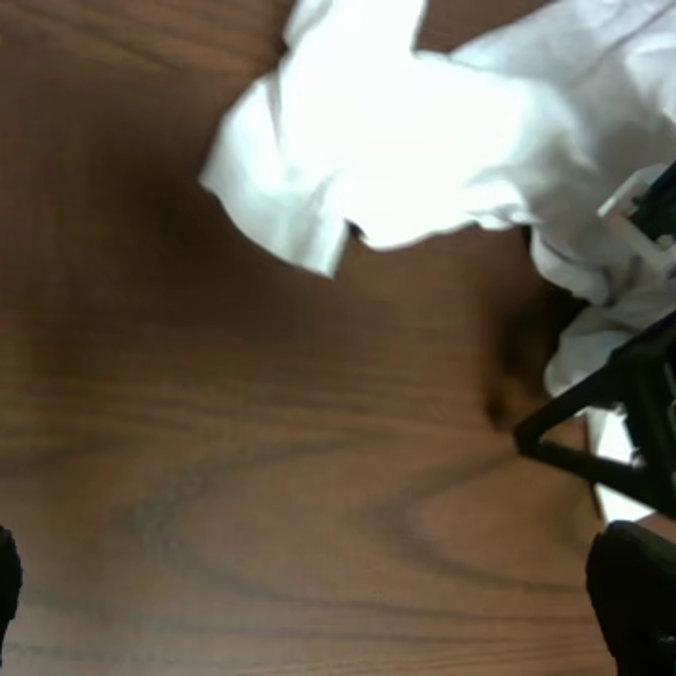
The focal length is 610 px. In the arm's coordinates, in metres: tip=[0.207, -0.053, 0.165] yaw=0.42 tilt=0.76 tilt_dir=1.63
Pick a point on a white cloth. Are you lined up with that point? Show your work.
White cloth: pixel (404, 141)
Spot straight below the gripper: (172, 514)
Error right in the image ~ 0.106 m
Error up in the image ~ 0.188 m
Image right, in the arm's axes = (cos(yaw), sin(yaw)) = (cos(0.42), sin(0.42)) = (0.913, 0.408)
Image up, in the arm's axes = (-sin(yaw), cos(yaw)) = (-0.408, 0.913)
Move = error right * image right + error up * image up = 0.106 * (0.913, 0.408) + 0.188 * (-0.408, 0.913) = (0.020, 0.215) m
New position = tip + move = (0.207, -0.053) + (0.020, 0.215) = (0.227, 0.162) m
Length of the move = sqrt(0.020**2 + 0.215**2) = 0.216 m
Lined up (within 0.02 m)? 0.216 >= 0.02, so no
